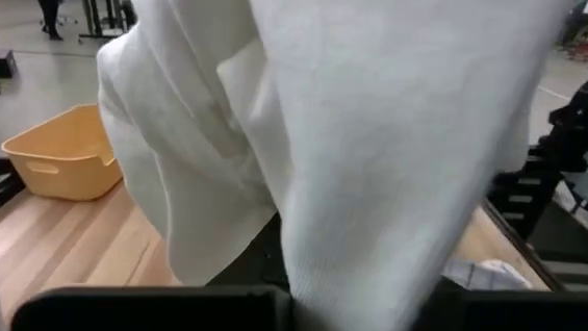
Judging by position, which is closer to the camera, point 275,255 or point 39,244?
point 275,255

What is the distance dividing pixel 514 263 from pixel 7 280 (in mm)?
642

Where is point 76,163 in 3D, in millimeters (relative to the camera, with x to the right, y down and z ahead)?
(-313, -2, 471)

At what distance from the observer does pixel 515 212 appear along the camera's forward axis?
77.3 centimetres

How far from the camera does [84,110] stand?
0.66m

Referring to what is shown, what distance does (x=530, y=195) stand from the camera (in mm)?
749

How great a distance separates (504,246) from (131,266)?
0.53 metres

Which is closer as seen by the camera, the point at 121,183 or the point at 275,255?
the point at 275,255

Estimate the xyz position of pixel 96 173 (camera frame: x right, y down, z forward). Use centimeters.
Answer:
(-30.0, 1.2, 49.9)

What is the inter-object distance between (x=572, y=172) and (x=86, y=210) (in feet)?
3.05

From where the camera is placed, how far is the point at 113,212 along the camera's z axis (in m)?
0.50

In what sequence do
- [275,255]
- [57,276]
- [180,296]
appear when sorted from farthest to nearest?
[57,276], [275,255], [180,296]

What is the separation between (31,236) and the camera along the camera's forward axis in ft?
1.42

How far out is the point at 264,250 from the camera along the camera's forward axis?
7.2 centimetres

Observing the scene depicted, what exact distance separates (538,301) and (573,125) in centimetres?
82.3

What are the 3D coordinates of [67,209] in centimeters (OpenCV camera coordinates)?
(-34.3, 6.7, 49.3)

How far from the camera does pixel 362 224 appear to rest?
0.06m

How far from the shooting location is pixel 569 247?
2140mm

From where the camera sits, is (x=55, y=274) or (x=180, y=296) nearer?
(x=180, y=296)

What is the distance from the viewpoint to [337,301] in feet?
0.20

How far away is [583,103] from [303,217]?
79.0 centimetres

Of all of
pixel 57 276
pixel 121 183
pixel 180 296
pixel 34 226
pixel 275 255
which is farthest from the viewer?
pixel 121 183

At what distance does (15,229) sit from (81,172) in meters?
0.11
